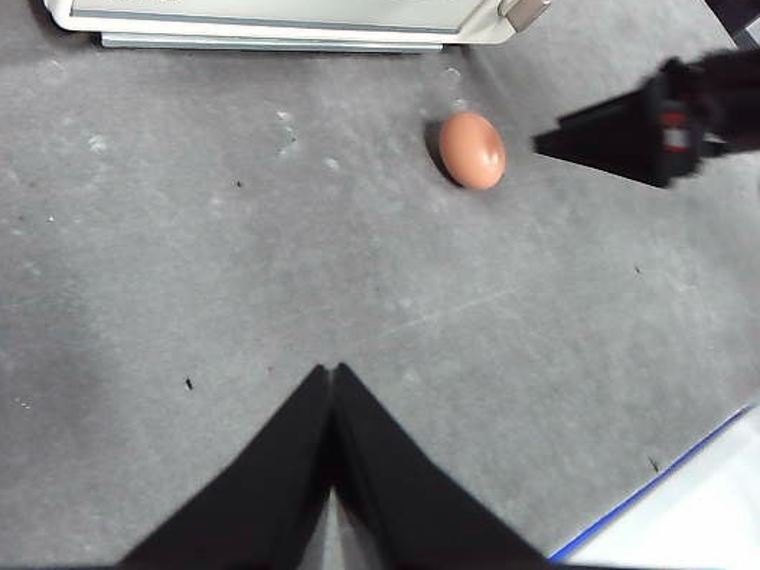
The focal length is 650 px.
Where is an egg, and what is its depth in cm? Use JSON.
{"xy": [473, 155], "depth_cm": 45.9}
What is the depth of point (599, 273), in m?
0.51
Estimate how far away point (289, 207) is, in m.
0.39
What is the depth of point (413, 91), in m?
0.51
